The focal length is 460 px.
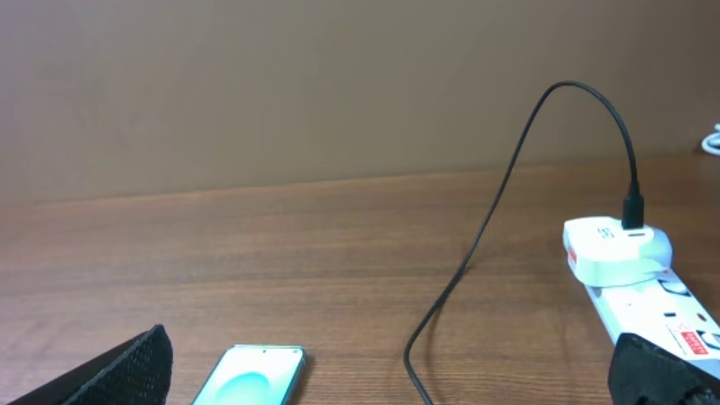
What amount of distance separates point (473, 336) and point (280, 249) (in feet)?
0.80

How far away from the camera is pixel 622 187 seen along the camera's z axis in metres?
0.50

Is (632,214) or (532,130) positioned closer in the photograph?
(632,214)

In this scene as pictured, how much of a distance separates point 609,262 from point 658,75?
338 millimetres

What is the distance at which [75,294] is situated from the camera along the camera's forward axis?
0.50 meters

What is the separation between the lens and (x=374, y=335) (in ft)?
1.20

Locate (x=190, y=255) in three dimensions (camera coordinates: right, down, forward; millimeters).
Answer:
(-192, 60, 536)

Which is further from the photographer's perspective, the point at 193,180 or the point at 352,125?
the point at 193,180

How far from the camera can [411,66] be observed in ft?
1.86

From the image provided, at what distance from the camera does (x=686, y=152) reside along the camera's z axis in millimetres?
553

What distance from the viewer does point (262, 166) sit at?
0.67m

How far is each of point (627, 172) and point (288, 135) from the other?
0.44 m

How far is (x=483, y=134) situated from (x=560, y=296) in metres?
0.28

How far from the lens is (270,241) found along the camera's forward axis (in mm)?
530

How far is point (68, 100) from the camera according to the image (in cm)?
67.1

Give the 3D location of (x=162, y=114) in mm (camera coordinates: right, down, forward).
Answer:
(-277, -125, 658)

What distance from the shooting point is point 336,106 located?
0.61 metres

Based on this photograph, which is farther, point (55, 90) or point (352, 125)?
point (55, 90)

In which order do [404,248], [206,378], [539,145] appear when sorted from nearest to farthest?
[206,378], [404,248], [539,145]

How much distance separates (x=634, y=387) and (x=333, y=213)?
0.49m

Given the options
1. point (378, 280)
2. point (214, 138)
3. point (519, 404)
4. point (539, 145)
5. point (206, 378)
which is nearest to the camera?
point (519, 404)

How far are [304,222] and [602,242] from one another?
0.34 meters

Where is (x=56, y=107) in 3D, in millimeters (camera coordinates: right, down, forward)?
(-436, -138, 679)
